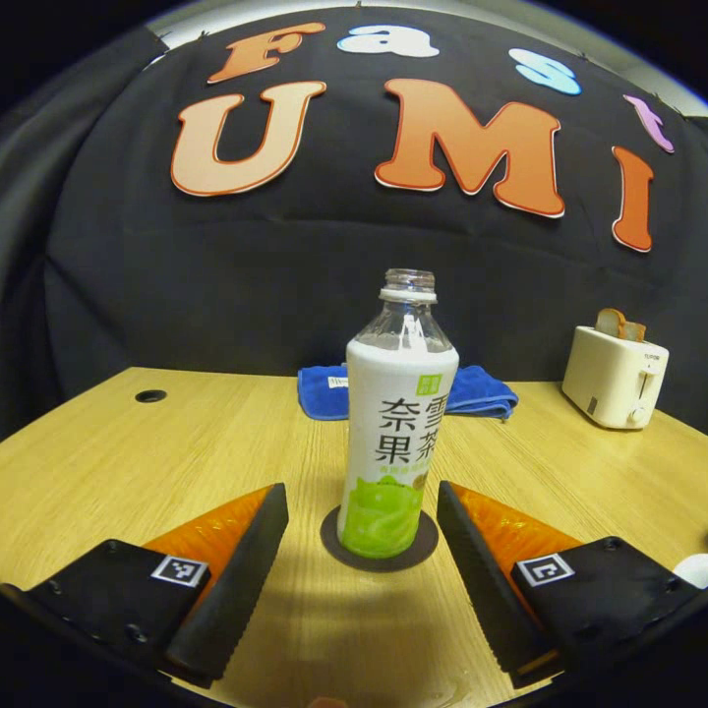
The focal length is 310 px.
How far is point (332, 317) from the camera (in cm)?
57.5
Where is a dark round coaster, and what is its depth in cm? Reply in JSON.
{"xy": [423, 547], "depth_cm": 21.3}
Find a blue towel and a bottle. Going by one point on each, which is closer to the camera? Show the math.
Blue towel: at (480, 396), depth ~ 49.5 cm
Bottle: at (401, 352), depth ~ 14.9 cm
Comparison: 14.9 < 49.5
Answer: bottle
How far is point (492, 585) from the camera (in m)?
0.068
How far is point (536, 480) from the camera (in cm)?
30.2
